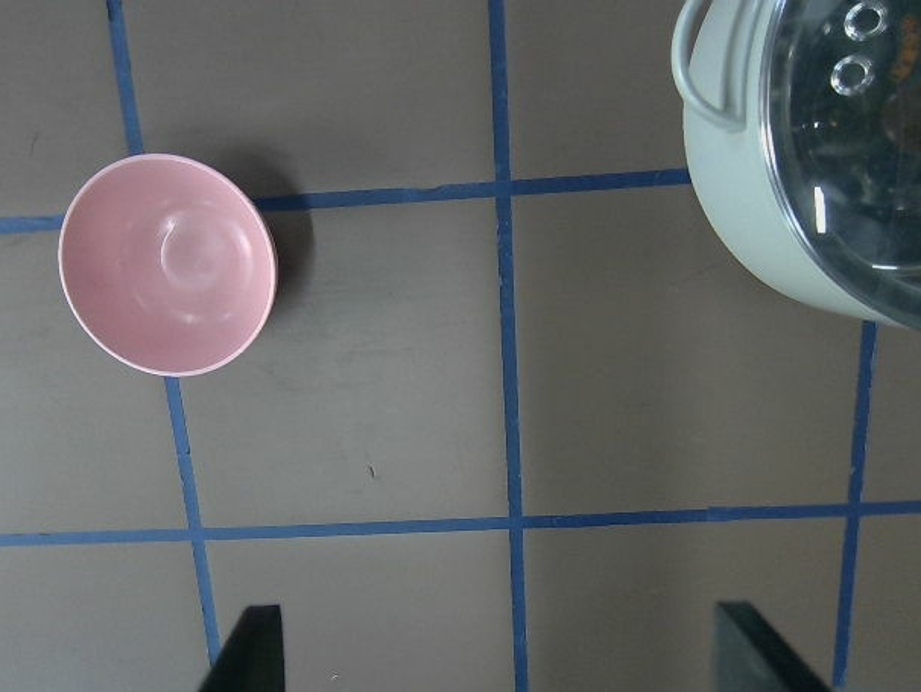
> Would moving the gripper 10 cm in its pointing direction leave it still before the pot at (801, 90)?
Yes
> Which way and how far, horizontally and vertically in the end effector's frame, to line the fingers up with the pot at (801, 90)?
Move the gripper 0.159 m to the right and 0.169 m up.
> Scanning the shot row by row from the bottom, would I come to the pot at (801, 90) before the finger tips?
No.
